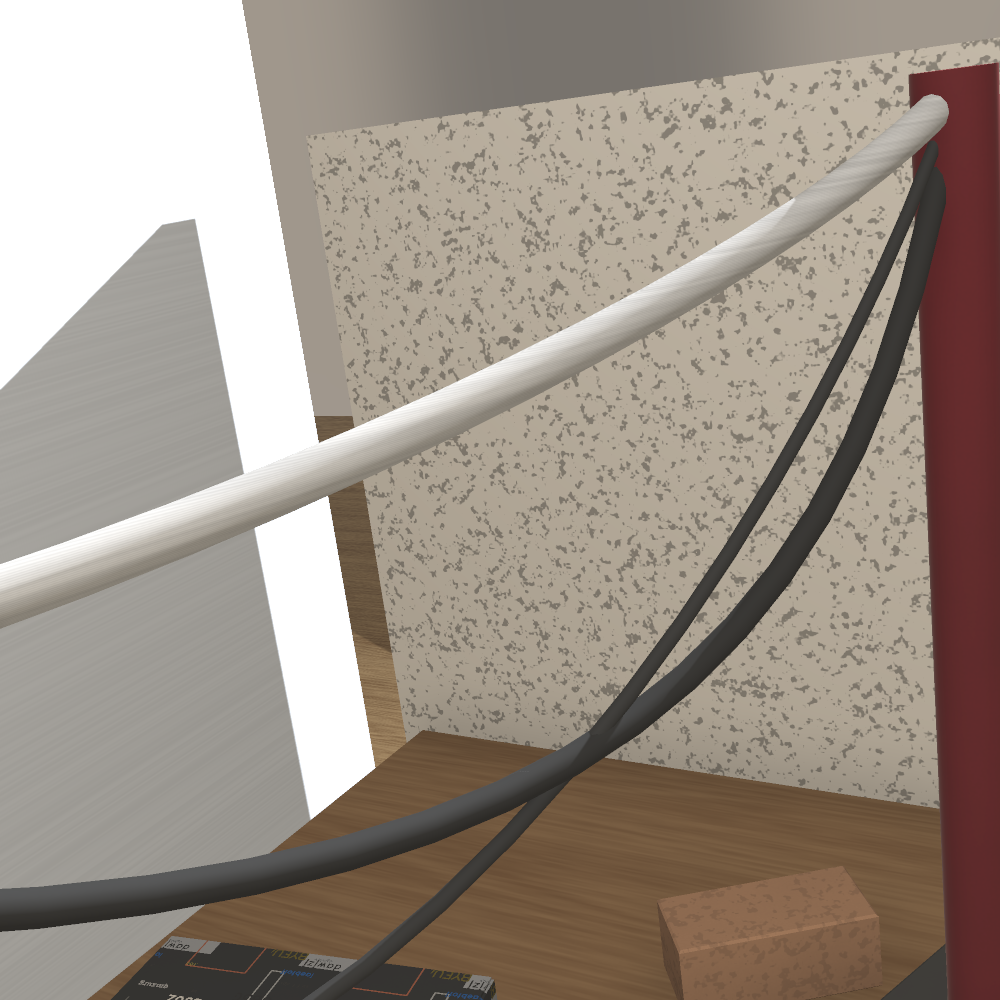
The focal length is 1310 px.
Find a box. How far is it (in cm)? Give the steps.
Pixel: (772, 939)
Edges: (664, 962), (878, 922)
Size in the image = √((878 - 664)² + (962 - 922)²) = 218 px
True size ≈ 7.3 cm
Distance from the camera = focal length × true size / size in the image = 1310 × 7.3 / 218 = 43.9 cm
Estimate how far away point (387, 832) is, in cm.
22.6
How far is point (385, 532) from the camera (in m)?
0.658
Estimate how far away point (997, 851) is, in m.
0.355
